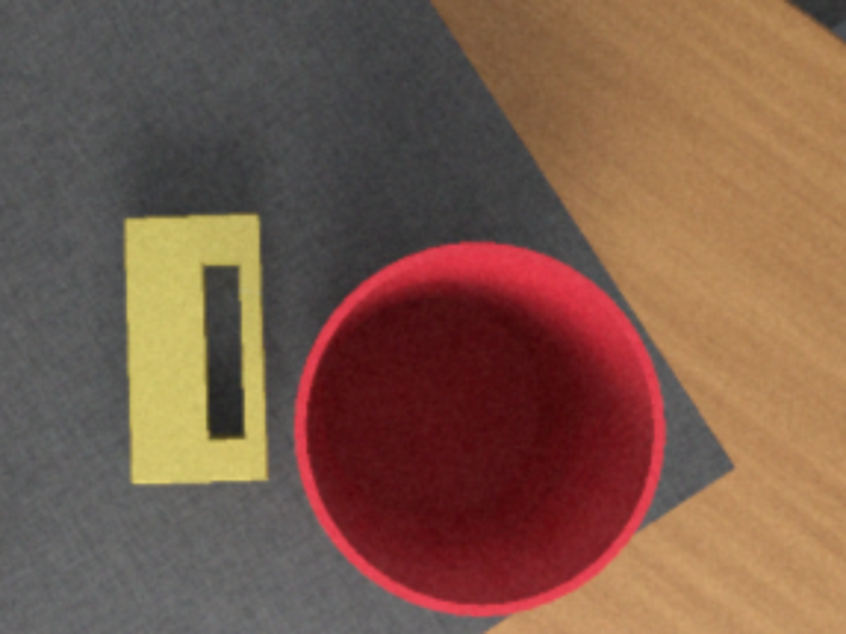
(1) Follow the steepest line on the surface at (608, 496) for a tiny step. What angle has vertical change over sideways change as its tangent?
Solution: 87 deg.
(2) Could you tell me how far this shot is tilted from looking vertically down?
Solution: 6 deg.
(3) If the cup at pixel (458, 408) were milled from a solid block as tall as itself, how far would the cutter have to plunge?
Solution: 4 in.
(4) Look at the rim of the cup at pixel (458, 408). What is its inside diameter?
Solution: 3 in.
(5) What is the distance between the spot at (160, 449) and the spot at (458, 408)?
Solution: 4 in.
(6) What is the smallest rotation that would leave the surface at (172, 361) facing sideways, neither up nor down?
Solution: 90 deg.
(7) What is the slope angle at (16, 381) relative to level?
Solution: 0 deg.
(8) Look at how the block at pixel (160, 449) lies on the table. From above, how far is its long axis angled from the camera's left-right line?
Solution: 88 deg.
